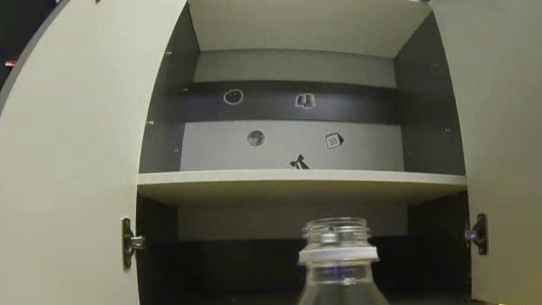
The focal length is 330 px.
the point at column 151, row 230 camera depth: 48 centimetres
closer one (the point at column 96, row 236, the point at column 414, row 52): The point at column 96, row 236
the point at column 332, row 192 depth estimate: 50 centimetres
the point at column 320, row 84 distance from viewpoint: 80 centimetres
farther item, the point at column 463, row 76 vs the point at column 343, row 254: The point at column 463, row 76
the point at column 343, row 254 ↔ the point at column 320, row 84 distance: 74 centimetres
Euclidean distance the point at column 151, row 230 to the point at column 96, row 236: 19 centimetres
